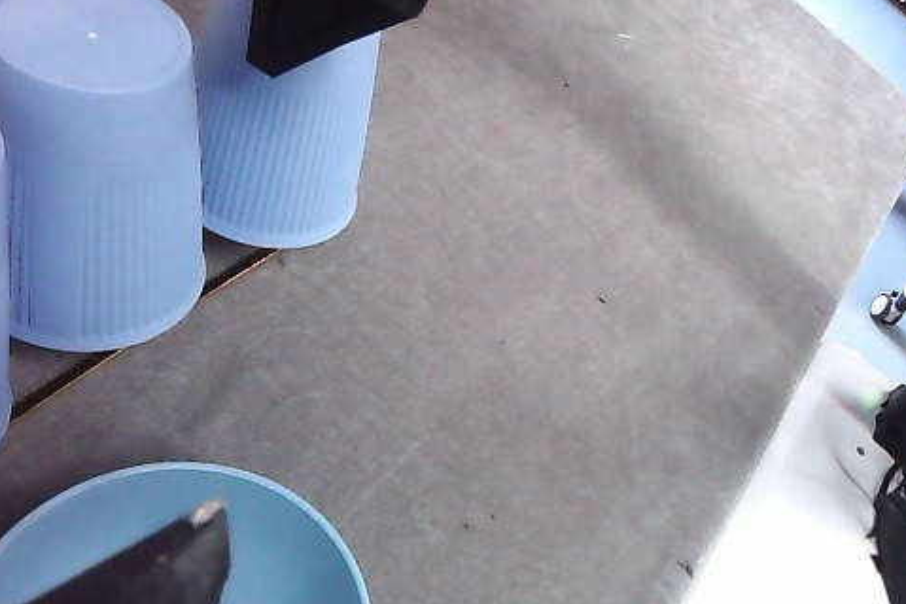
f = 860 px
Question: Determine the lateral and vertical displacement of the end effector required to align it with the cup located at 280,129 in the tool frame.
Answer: left by 10.6 cm, then up by 2.3 cm

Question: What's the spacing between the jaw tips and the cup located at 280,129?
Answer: 25.6 cm

